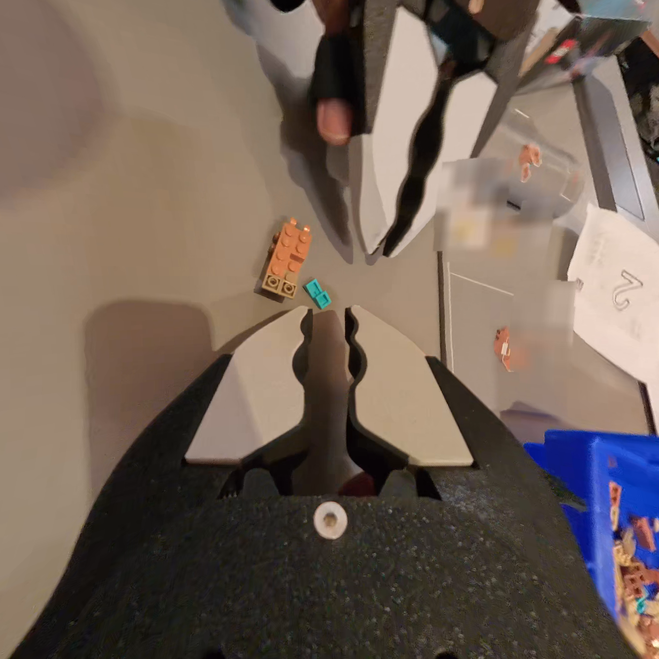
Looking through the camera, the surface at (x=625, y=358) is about 27.3 centimeters away.
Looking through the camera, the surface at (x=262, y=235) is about 15.5 centimeters away.
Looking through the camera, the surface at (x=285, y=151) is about 17.3 centimeters away.
